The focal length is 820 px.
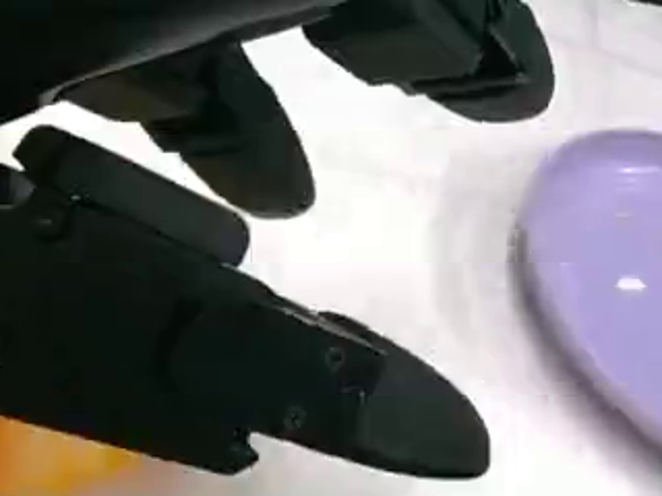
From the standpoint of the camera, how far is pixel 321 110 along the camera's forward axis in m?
0.388

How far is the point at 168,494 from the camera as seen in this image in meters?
0.246

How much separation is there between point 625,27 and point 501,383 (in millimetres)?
333

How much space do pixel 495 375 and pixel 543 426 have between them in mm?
25

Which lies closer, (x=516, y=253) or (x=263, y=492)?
(x=263, y=492)

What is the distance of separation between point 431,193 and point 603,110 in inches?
5.87

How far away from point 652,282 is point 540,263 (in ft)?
0.206

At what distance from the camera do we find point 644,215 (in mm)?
383

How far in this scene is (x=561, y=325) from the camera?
0.303m

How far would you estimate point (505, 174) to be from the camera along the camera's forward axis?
0.390 m

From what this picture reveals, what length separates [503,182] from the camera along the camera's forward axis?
384 millimetres

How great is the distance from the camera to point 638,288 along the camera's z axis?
35.3 cm

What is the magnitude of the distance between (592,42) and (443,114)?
0.159 m

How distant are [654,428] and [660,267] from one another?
4.20 inches

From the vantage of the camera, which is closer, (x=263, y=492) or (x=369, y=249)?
(x=263, y=492)

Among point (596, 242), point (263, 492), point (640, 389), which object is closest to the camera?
point (263, 492)

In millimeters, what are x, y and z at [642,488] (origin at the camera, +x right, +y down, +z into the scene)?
(110, 86, 286)

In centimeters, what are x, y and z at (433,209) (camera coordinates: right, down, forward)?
(4.6, -1.7, 36.0)

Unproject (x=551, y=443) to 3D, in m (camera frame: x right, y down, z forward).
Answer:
(0.079, 0.070, 0.291)

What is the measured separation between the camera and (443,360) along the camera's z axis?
30.4cm

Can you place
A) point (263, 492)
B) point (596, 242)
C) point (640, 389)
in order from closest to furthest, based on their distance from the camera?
1. point (263, 492)
2. point (640, 389)
3. point (596, 242)

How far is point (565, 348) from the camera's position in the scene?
11.89 inches
